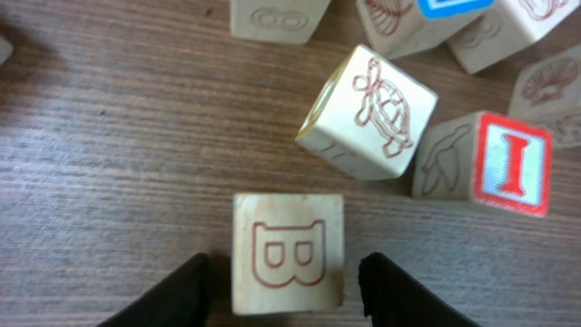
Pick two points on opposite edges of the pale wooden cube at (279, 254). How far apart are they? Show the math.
Actual size ≈ 3.0 cm
Opposite edges: (233, 254), (343, 254)
Apparent size = 343 - 233 = 110 px
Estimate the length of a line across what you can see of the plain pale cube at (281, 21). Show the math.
Actual size ≈ 3.1 cm
Opposite edges: (231, 21), (319, 21)
Apparent size = 319 - 231 = 88 px
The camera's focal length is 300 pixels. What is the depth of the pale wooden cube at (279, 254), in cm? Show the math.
Distance = focal length * actual size / apparent size = 300 * 3.0 / 110 = 8.2 cm
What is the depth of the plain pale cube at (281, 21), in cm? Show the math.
Distance = focal length * actual size / apparent size = 300 * 3.1 / 88 = 10.6 cm
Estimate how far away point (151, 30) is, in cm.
10.6
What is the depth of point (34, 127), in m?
0.10
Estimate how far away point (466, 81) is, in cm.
13.1
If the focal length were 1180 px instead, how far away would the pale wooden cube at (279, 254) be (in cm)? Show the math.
Distance = focal length * actual size / apparent size = 1180 * 3.0 / 110 = 32.2 cm
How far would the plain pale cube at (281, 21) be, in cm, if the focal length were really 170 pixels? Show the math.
Distance = focal length * actual size / apparent size = 170 * 3.1 / 88 = 6.0 cm
